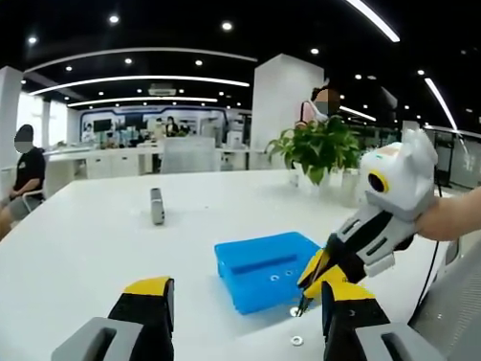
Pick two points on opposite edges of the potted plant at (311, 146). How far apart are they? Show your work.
Physical span ≈ 22.8 cm
Edges: (305, 125), (323, 181)
Span in the image = √((323 - 305)² + (181 - 125)²) = 59 px
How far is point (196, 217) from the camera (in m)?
0.545
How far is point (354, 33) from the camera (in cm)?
202.3
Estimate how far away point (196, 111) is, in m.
4.777
